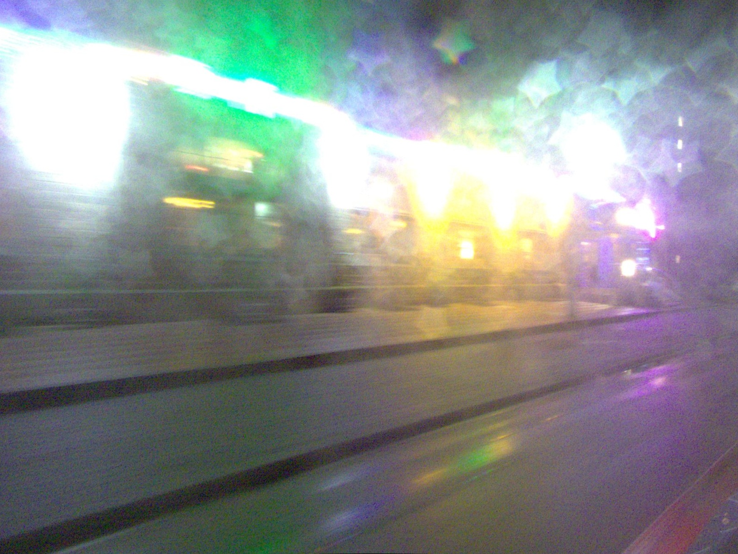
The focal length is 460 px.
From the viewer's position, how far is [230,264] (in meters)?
9.90

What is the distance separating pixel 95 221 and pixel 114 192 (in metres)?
0.70

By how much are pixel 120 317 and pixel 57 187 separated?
2463mm

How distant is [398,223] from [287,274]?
4.40 metres

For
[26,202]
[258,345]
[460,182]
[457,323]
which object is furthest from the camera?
[460,182]

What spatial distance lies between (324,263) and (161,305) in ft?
12.8

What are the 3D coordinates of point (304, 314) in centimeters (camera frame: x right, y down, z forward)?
(-151, 84, 1080)

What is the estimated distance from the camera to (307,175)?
11.0 metres

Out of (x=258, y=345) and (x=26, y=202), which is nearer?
(x=258, y=345)

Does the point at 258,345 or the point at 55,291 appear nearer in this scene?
the point at 258,345

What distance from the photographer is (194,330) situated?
8174mm

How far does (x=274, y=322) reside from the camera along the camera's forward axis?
9369mm

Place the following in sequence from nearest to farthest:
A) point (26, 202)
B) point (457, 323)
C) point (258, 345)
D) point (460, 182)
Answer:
point (258, 345) < point (26, 202) < point (457, 323) < point (460, 182)

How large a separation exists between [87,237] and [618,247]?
2207cm

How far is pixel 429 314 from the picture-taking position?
1181cm

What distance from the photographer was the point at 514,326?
10.4 metres

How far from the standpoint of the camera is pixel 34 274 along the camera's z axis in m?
8.01

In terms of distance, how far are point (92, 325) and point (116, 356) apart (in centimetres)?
233

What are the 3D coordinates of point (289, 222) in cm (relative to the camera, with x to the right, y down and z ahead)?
(-191, -126, 1108)

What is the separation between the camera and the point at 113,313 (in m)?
8.37

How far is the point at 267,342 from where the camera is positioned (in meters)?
7.30

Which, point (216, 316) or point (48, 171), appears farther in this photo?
point (216, 316)

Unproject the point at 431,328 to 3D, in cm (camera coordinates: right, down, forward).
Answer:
(131, 103, 949)
